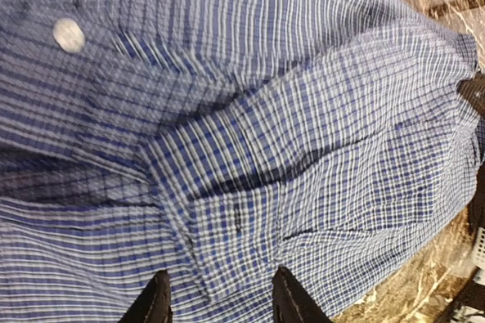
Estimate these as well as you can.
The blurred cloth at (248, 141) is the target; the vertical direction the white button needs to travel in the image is down.
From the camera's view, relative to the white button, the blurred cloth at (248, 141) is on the right.
